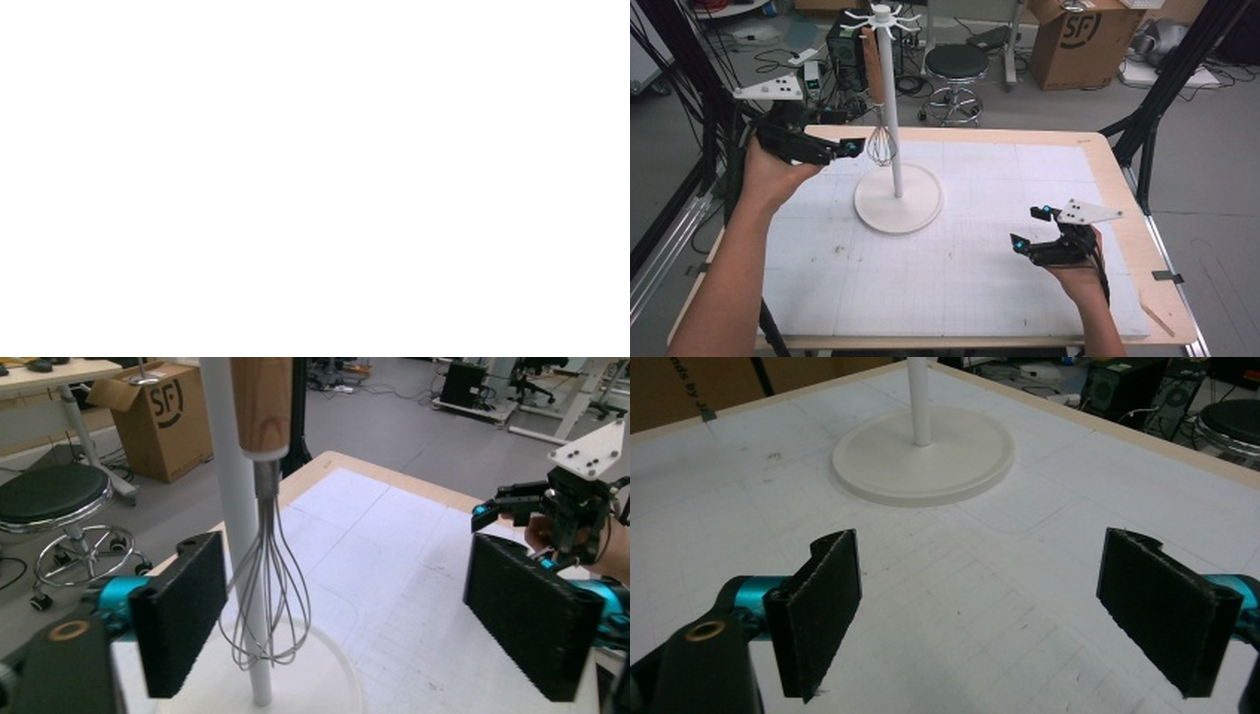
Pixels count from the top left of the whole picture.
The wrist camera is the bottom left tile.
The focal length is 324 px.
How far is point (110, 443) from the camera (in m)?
2.133
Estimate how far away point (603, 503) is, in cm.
33.6
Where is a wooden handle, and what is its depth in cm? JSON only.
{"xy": [259, 402], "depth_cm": 11.1}
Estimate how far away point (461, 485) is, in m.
2.027
